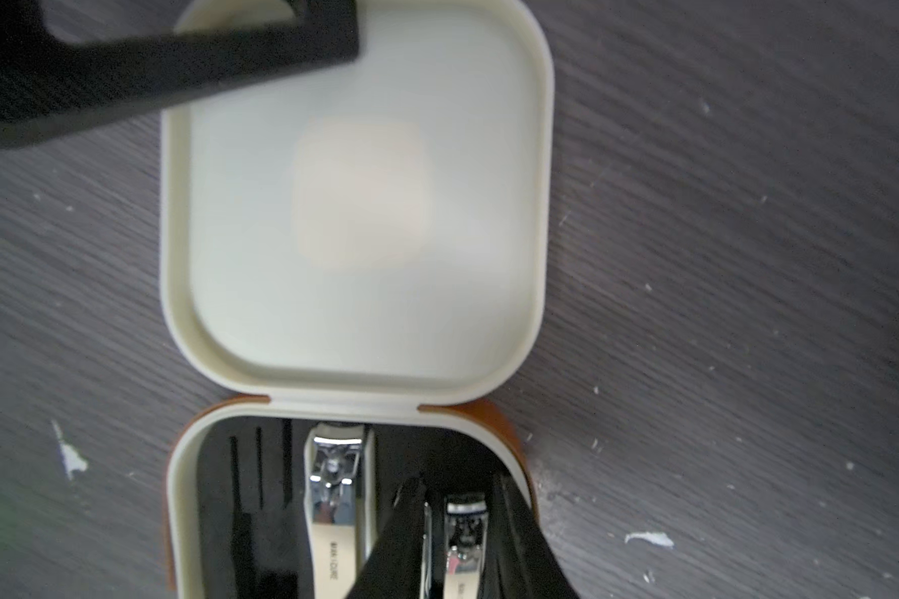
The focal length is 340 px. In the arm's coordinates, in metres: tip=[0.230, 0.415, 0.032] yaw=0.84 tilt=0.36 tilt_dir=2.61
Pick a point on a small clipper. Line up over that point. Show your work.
Small clipper: at (464, 544)
Where the gripper would land: (479, 457)
Offset right in the picture ≈ 0.000 m
Offset up in the picture ≈ 0.008 m (as if seen from straight overhead; perspective puts the point's pixel below the landing spot)
Picture right, in the arm's axes = (cos(yaw), sin(yaw)) = (cos(0.84), sin(0.84)) = (0.667, 0.745)
Picture up, in the arm's axes = (-sin(yaw), cos(yaw)) = (-0.745, 0.667)
Move = offset right × picture right + offset up × picture up = 0.000 × (0.667, 0.745) + 0.008 × (-0.745, 0.667) = (-0.006, 0.005) m
Target = tip + move = (0.230, 0.415) + (-0.006, 0.005) = (0.224, 0.420) m
Length of the move = √((-0.006)² + 0.005²) = 0.008 m
Lined up to begin with (within 0.02 m)? 0.008 < 0.02, so yes
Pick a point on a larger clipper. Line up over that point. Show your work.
Larger clipper: at (334, 491)
Where the gripper would land: (479, 457)
Offset right in the picture ≈ -0.040 m
Offset up in the picture ≈ -0.001 m
Picture right, in the arm's axes = (cos(yaw), sin(yaw)) = (cos(0.84), sin(0.84)) = (0.667, 0.745)
Picture up, in the arm's axes = (-sin(yaw), cos(yaw)) = (-0.745, 0.667)
Move = offset right × picture right + offset up × picture up = -0.040 × (0.667, 0.745) + (-0.001) × (-0.745, 0.667) = (-0.026, -0.030) m
Target = tip + move = (0.230, 0.415) + (-0.026, -0.030) = (0.204, 0.385) m
Length of the move = √((-0.026)² + (-0.030)²) = 0.040 m
Lined up to begin with (within 0.02 m)? 0.040 ≥ 0.02, so no
